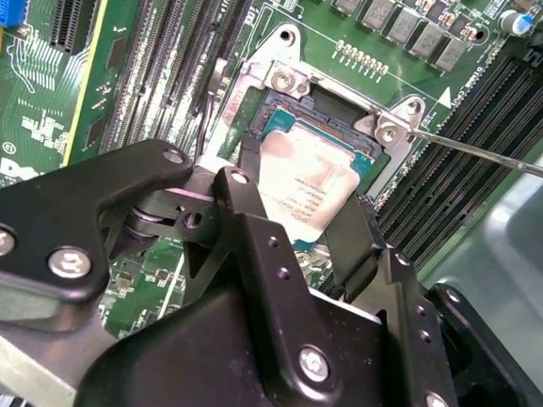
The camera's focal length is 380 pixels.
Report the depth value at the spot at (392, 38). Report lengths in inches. Estimated at 5.1 in.
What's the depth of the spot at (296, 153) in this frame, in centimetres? Around 14.5 cm.
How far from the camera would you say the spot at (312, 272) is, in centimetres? About 18.8 cm from the camera.
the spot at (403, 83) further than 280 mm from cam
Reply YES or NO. NO
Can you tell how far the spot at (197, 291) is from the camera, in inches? I'd say 4.0 in.
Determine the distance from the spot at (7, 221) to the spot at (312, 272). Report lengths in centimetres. 14.5 cm or so.
